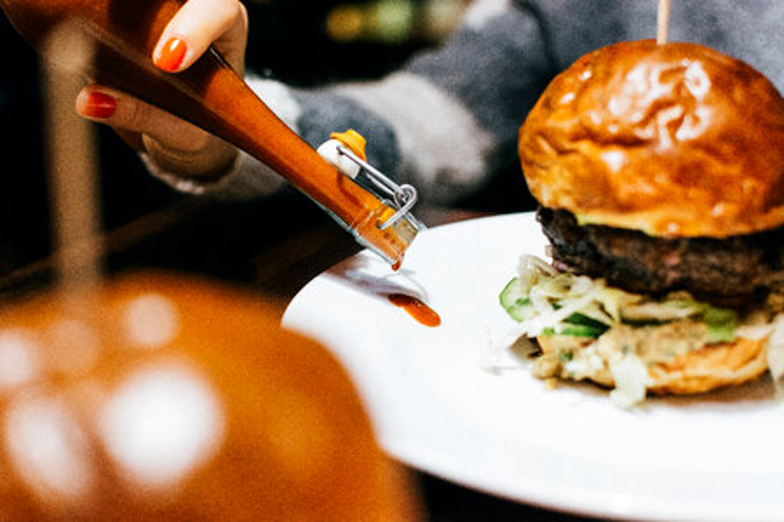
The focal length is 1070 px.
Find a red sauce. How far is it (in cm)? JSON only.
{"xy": [417, 308], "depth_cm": 43.8}
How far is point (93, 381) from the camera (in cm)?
21.3
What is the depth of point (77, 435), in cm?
20.9
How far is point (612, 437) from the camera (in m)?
0.371
